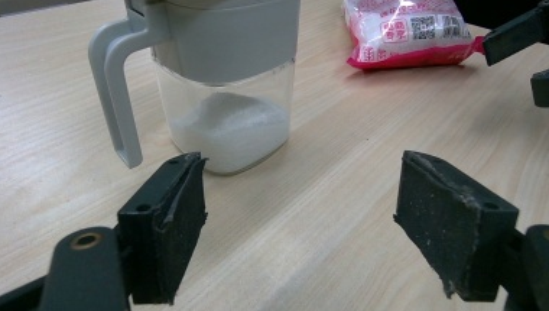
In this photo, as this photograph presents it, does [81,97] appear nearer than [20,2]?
Yes

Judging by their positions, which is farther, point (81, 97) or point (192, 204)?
point (81, 97)

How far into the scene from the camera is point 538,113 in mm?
268

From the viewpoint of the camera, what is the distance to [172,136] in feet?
0.682

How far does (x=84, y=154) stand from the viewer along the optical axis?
208mm

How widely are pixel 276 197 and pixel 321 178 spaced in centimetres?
3.3

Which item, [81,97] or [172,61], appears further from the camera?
[81,97]

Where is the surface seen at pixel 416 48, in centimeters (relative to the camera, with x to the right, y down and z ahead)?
(13.4, -10.0, 28.9)

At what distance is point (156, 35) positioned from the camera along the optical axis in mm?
137

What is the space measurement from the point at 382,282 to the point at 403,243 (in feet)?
0.091

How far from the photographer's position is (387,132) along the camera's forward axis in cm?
23.8

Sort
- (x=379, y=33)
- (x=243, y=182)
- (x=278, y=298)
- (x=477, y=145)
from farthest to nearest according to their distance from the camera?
(x=379, y=33) → (x=477, y=145) → (x=243, y=182) → (x=278, y=298)

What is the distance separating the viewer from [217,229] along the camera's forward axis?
166 mm

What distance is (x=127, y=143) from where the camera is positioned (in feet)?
0.518

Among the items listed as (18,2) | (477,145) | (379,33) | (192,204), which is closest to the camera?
(192,204)

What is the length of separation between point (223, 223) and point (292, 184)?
0.161ft

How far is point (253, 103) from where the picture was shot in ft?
0.569

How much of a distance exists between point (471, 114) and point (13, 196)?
0.334 meters

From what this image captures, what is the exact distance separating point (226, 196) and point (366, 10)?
0.253 metres

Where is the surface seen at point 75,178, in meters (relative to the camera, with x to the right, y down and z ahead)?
(-0.122, 0.014, 0.192)

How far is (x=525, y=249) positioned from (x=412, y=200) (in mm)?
31

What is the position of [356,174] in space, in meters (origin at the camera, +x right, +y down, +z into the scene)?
(0.053, 0.012, 0.202)

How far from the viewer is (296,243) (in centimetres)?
16.2
